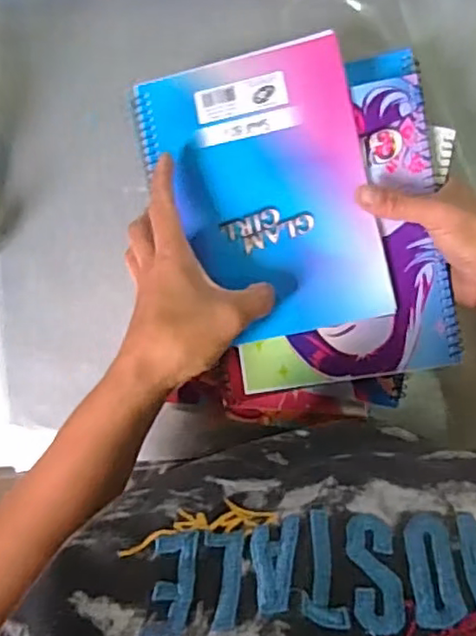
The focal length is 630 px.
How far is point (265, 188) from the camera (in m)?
0.425
